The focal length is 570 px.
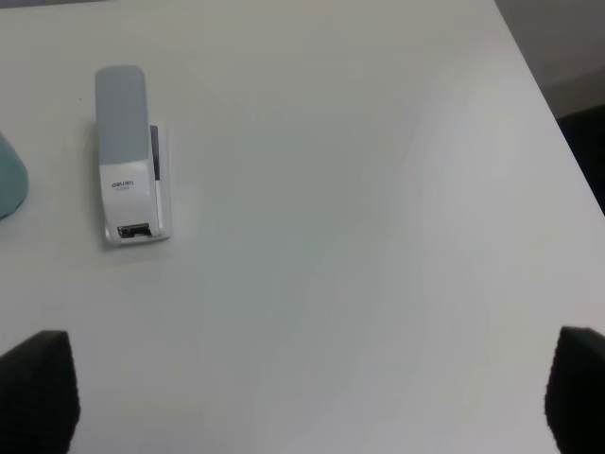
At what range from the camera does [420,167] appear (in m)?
0.51

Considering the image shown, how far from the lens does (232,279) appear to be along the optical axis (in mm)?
436

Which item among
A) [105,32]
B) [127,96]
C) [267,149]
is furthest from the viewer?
[105,32]

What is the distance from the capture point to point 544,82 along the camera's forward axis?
0.94 m

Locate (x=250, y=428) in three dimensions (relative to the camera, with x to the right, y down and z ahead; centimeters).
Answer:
(-3.5, 12.9, 37.2)

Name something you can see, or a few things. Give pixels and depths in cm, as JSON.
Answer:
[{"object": "stapler", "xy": [129, 155], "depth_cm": 42.3}, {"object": "pencil sharpener", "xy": [10, 185], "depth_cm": 45.0}]

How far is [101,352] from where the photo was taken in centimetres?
40.0

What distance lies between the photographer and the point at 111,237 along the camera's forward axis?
1.404 feet

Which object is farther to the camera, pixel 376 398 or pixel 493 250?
pixel 493 250

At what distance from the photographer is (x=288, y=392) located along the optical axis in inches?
15.21

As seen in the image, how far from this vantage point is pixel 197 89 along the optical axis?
55.9cm

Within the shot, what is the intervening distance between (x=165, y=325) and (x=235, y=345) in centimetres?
5.3

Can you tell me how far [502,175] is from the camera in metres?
0.50

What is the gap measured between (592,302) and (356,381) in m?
0.19

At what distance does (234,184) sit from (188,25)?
0.23 metres

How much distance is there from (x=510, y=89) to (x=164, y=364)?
41.2 centimetres

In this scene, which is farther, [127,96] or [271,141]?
[271,141]

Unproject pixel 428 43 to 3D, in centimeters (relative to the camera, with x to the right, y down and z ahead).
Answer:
(13.0, -19.3, 60.6)
